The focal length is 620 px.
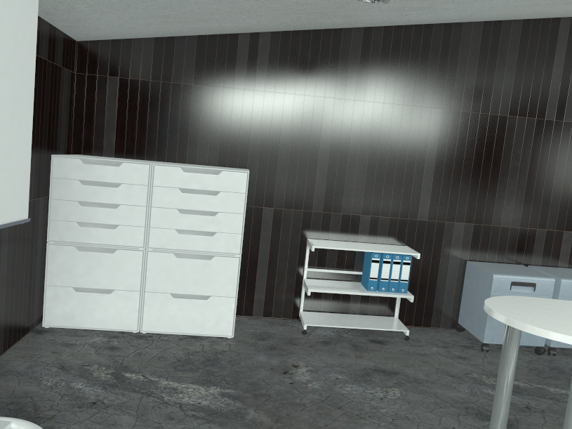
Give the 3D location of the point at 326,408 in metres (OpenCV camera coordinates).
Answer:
(0.21, 1.03, 3.26)

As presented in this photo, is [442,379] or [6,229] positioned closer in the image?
[6,229]

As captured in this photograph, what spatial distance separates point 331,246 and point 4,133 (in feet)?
8.65

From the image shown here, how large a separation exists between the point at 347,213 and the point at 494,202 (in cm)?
119

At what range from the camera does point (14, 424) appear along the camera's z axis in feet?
8.62

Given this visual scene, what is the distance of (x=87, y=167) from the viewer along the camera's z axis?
4.13 m

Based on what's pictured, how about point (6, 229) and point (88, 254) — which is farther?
point (88, 254)

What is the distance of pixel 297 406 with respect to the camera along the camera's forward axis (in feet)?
10.7

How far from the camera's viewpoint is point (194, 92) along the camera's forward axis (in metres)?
4.72

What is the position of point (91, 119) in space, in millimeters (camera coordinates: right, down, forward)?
(-1442, -703, 4682)

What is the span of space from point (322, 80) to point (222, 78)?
760mm

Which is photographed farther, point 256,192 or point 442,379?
point 256,192

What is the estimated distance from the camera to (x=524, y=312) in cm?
253

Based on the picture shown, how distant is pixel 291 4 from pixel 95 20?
1.25 m

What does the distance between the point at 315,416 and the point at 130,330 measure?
1.69 metres

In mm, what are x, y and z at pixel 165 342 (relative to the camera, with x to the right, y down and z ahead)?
(-797, 849, 4149)

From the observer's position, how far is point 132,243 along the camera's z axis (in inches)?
166

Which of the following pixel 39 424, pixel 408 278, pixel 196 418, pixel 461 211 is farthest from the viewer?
pixel 461 211

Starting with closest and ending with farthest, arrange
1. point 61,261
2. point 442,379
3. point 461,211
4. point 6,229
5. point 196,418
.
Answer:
point 196,418 < point 6,229 < point 442,379 < point 61,261 < point 461,211

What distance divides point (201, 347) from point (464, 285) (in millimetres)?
2194

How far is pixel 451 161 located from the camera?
16.0 feet

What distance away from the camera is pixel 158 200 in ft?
13.7

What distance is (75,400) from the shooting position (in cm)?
313
